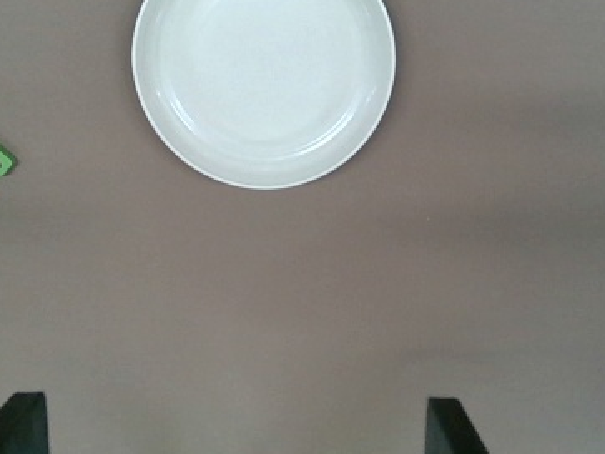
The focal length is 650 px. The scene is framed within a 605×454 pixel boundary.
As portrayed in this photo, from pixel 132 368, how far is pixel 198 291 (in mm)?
108

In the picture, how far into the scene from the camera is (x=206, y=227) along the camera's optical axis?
559mm

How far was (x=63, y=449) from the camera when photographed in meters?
0.661

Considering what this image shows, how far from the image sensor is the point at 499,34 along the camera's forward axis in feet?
1.616

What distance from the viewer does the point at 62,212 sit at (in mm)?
554

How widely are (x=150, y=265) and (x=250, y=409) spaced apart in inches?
7.02

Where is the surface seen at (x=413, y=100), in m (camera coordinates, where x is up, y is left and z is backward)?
(0.102, -0.089, -0.514)

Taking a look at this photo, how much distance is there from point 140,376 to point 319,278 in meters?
0.201

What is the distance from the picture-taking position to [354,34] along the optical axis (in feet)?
1.593

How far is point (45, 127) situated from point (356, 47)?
263mm

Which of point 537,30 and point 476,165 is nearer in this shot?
point 537,30

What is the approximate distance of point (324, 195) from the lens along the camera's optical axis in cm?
54.7

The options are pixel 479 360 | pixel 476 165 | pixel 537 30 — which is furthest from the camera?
pixel 479 360

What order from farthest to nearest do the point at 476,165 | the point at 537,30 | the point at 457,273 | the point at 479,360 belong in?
the point at 479,360 > the point at 457,273 > the point at 476,165 > the point at 537,30

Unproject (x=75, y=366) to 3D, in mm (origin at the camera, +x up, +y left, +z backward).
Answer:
(-133, 217, -619)

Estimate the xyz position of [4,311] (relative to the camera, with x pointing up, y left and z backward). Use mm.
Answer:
(-78, 277, -595)

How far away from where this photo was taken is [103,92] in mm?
510

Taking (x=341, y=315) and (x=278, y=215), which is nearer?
(x=278, y=215)

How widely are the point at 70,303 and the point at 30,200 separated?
0.104 m

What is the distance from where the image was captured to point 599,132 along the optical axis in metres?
0.525

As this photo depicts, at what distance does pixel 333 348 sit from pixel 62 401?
272mm

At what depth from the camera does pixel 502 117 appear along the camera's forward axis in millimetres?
519

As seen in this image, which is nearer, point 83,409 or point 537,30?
point 537,30
